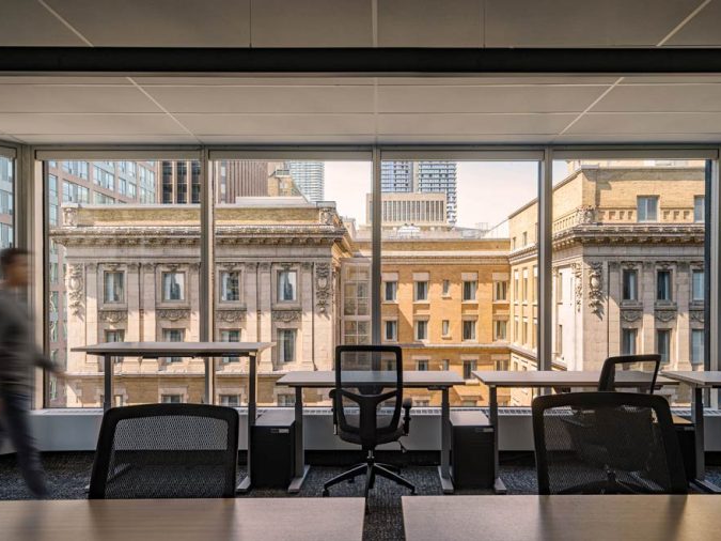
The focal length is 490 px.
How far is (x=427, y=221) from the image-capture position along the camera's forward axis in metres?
4.35

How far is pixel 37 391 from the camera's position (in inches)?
174

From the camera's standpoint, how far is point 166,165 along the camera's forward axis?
172 inches

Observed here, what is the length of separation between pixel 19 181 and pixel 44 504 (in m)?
3.82

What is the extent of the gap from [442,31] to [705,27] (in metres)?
1.22

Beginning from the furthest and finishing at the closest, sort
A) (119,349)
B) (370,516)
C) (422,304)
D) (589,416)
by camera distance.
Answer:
(422,304) → (119,349) → (370,516) → (589,416)

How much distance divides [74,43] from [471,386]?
145 inches

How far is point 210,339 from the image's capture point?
433 centimetres

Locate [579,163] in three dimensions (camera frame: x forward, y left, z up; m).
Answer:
(4.23, -1.91, 0.93)

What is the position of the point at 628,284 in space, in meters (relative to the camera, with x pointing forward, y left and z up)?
(4.31, -2.39, -0.13)

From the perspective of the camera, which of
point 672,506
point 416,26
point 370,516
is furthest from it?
point 370,516

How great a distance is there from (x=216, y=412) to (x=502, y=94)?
2502mm

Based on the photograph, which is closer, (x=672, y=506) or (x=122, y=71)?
(x=672, y=506)

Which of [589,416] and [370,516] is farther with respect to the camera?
[370,516]

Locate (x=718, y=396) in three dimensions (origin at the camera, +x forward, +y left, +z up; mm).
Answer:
(4183, -3111, -1091)

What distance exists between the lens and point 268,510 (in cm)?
134

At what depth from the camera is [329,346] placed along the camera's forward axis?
4460mm

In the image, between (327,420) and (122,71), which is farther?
(327,420)

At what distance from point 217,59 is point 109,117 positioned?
2358 mm

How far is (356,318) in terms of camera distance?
4.36 meters

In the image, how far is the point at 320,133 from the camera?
3875 mm

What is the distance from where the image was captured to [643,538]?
1149 mm

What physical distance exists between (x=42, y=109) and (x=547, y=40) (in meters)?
3.21
